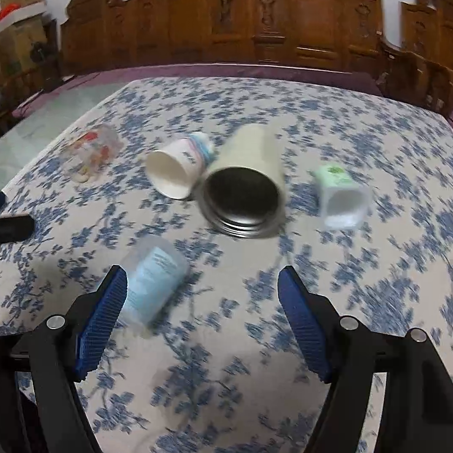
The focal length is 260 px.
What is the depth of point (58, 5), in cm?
133.8
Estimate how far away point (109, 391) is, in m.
0.177
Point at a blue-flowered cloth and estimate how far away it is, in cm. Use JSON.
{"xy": [219, 389], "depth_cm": 17.5}
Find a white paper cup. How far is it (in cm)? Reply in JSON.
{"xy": [174, 168], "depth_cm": 32.1}
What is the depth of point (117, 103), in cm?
63.3
